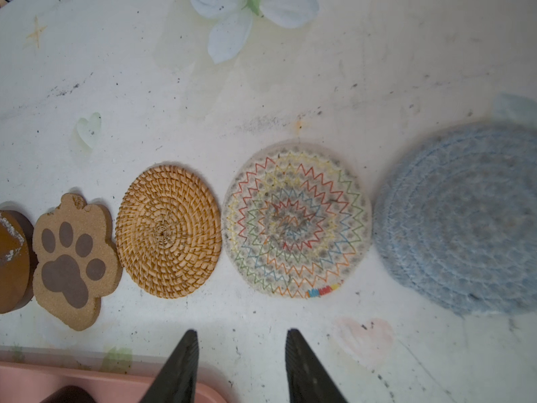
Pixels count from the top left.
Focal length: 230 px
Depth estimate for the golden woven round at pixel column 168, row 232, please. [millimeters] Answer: 193 mm.
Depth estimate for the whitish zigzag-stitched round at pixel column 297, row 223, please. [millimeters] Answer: 159 mm.
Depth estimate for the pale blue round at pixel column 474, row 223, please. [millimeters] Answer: 131 mm.
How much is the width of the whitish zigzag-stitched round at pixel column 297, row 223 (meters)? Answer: 0.105 m.
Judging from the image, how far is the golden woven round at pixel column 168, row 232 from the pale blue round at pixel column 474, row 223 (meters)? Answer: 0.207 m.
